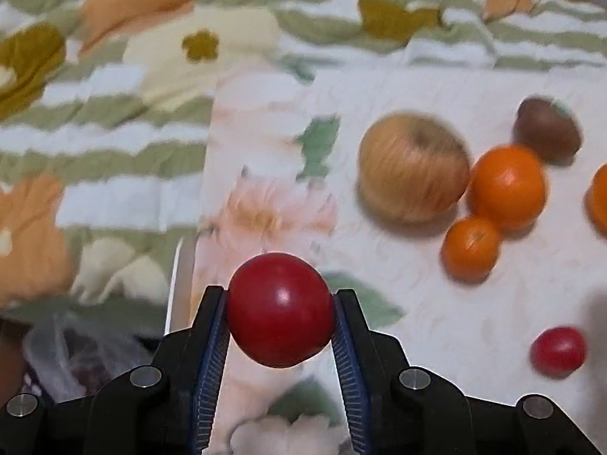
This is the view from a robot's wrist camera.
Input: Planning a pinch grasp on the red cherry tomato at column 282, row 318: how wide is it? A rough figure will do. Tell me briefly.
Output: About 3cm, judging by the image.
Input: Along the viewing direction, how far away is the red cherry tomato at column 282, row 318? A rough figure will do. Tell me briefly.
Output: 10cm or so.
